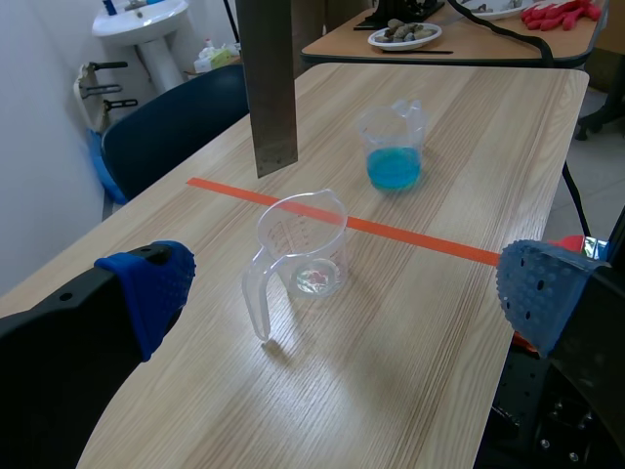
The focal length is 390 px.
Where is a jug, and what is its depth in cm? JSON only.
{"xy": [303, 227], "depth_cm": 43.7}
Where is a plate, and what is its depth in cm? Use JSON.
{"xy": [387, 46], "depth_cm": 91.5}
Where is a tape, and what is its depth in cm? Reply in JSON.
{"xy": [482, 256], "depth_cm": 41.9}
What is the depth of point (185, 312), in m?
0.44
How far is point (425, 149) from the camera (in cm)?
59.9
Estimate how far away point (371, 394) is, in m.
0.33
